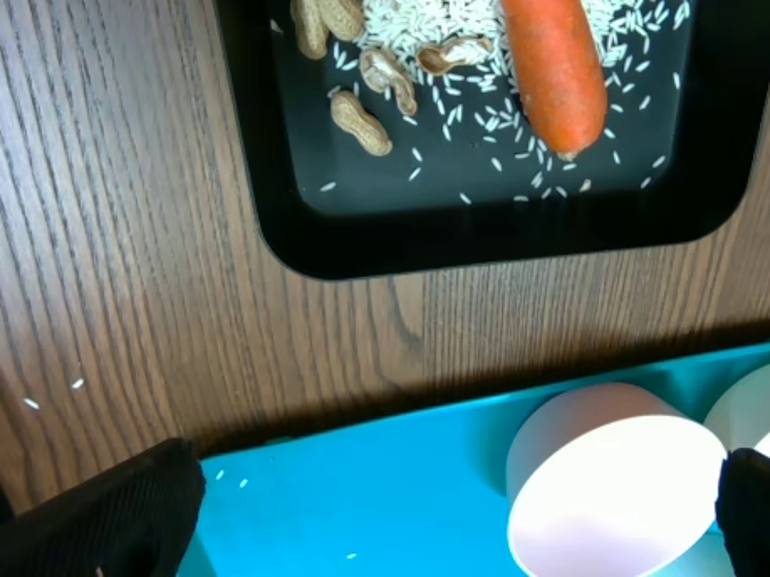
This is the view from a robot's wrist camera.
How far off are the gripper fingertips from the big teal serving tray at (368,499)?
~23.0 cm
Relative to my gripper, is the black tray at (395,225) on the left or the right?
left
Ignoring left-right and up-down, how far ahead of the fingers along the gripper's axis is the carrot?
~13.1 cm
Where does the carrot sit laterally compared with the fingertips?
3.2 cm right
Is the black tray at (395,225) still farther away than 10 cm along the line the tool tip is pointing?
yes
